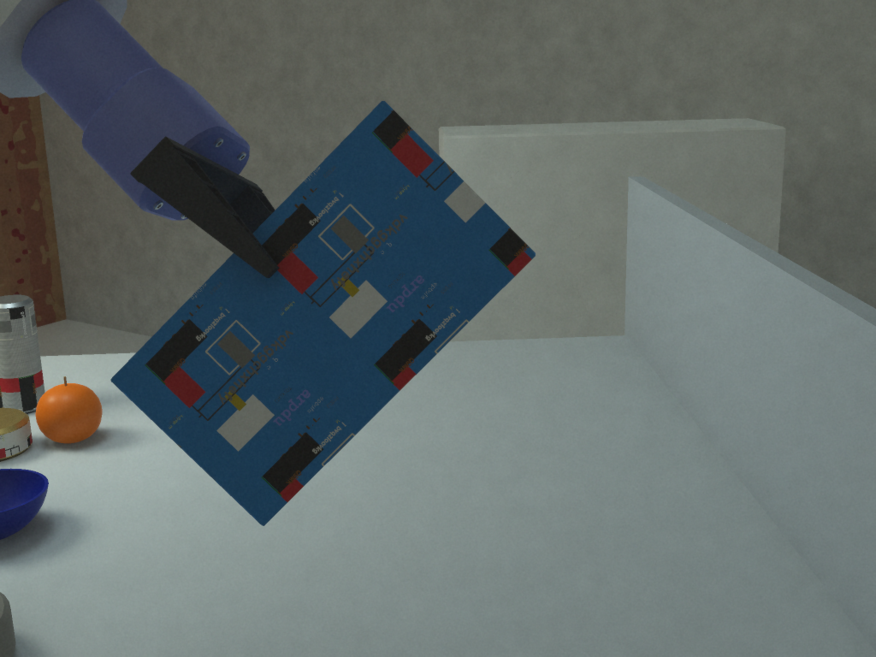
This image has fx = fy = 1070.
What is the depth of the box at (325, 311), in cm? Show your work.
Real size ≈ 17.1 cm
Edges: (185, 452), (459, 177)
Apparent size = √((459 - 185)² + (452 - 177)²) = 388 px
Depth = focal length · real size / apparent size = 1070 · 17.1 / 388 = 47.2 cm
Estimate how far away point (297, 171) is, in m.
3.61
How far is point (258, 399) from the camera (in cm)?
47.0
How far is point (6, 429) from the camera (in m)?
1.11
